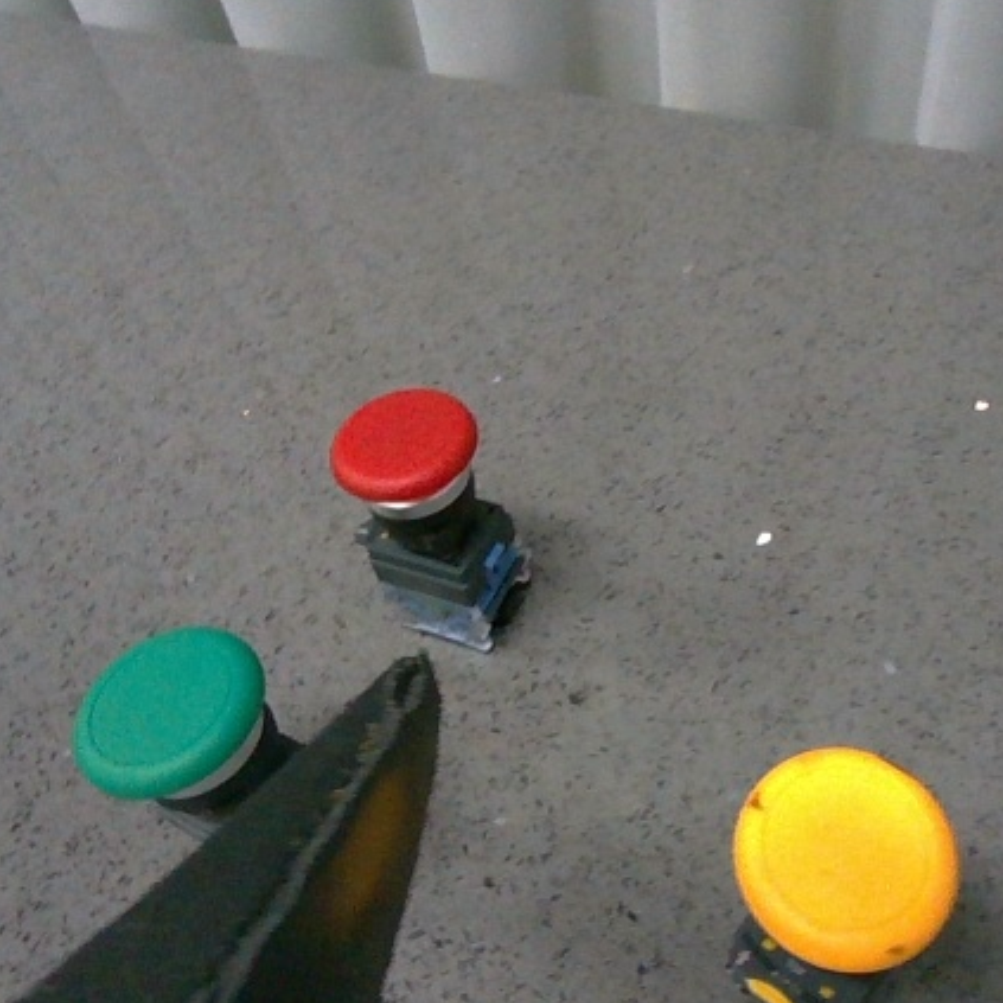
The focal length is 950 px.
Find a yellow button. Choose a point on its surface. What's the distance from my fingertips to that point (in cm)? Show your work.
Where the fingertips would meet: at (712, 681), depth: about 10.0 cm
Yellow button: at (842, 857), depth: about 16.3 cm
Forward = object depth - fingertip depth = 16.3 - 10.0 = 6.3 cm
Right of the fingertips: about 2.8 cm
Down from the fingertips: about 4.5 cm
Distance = sqrt(forward^2 + right^2 + down^2) = sqrt(6.3^2 + 2.8^2 + 4.5^2) = 8.2 cm
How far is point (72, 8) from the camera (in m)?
0.679
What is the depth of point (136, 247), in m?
0.462
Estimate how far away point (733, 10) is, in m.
0.489
